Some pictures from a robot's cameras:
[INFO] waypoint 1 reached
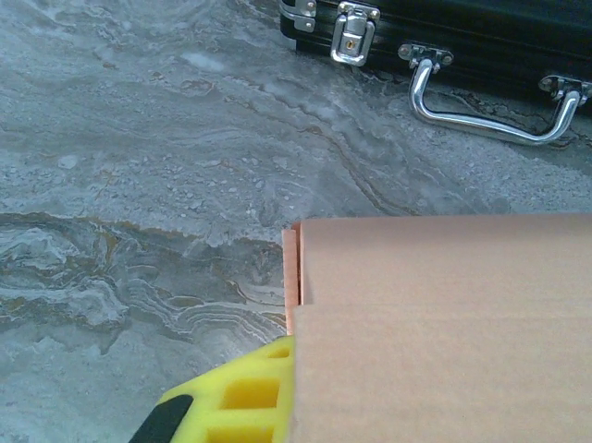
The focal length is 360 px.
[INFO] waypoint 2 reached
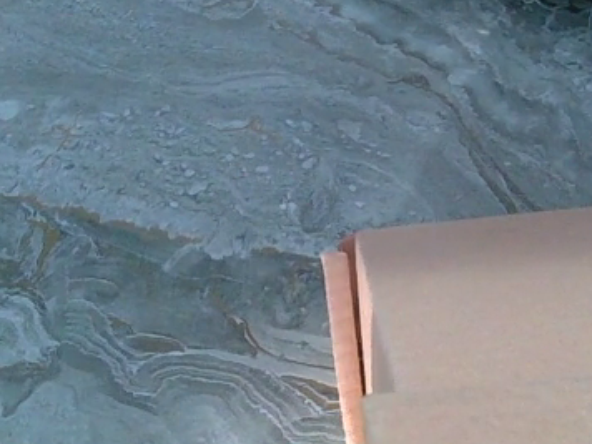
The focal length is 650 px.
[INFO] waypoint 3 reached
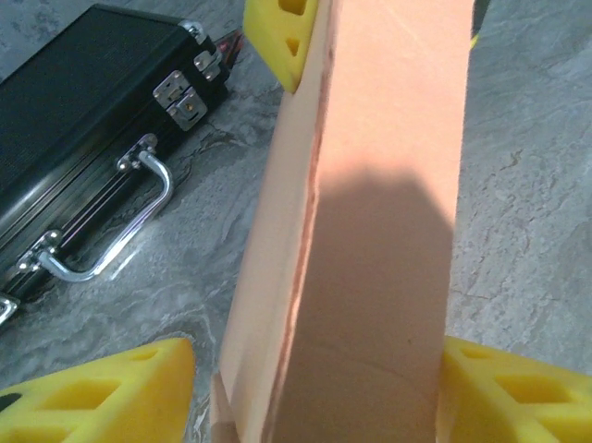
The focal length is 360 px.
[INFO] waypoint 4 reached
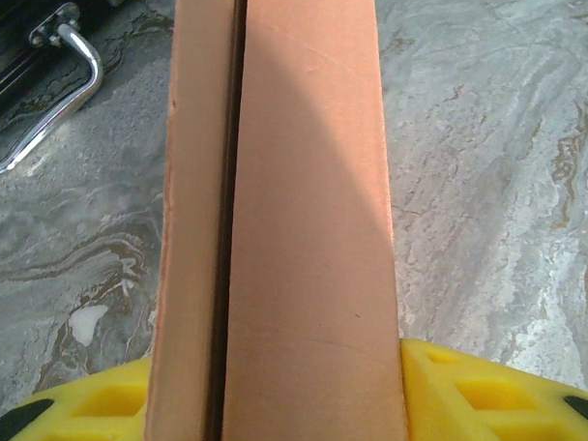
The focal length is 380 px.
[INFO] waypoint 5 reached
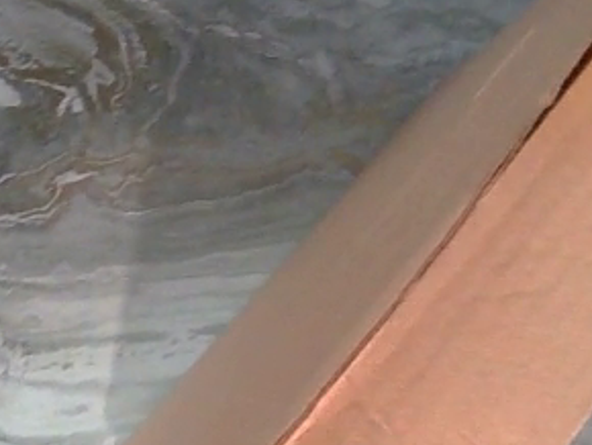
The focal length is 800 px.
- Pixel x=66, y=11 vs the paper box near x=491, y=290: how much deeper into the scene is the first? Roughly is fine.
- Approx. 11 centimeters.
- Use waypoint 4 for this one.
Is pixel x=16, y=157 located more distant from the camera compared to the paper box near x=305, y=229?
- Yes.
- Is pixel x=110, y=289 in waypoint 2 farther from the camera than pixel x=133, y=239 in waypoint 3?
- No.
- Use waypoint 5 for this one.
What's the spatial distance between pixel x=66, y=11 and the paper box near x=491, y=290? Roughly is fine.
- Approx. 16 centimeters.
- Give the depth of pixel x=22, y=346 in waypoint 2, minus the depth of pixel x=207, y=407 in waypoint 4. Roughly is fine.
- 13 centimeters.
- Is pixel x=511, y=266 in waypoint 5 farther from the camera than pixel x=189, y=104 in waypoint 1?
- No.
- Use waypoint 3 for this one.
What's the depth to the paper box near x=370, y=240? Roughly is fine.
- Approx. 8 centimeters.
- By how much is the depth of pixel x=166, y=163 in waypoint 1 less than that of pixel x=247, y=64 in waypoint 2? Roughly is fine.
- 4 centimeters.
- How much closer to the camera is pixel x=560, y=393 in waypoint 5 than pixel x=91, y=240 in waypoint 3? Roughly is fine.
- 15 centimeters.
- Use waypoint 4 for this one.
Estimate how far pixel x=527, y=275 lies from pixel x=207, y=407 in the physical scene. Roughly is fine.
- Approx. 17 centimeters.
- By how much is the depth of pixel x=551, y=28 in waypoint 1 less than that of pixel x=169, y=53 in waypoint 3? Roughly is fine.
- 5 centimeters.
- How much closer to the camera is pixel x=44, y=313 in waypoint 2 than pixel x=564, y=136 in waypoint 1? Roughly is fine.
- 5 centimeters.
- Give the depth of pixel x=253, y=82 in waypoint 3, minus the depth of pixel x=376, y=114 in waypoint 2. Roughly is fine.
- 7 centimeters.
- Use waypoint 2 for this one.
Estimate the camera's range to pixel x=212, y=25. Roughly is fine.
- Approx. 27 centimeters.
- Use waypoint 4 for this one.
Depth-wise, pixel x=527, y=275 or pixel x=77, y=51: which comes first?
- Pixel x=527, y=275.
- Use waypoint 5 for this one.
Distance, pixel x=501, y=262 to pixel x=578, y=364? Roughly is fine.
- Approx. 2 centimeters.
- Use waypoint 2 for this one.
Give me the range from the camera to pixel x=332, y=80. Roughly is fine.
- Approx. 25 centimeters.
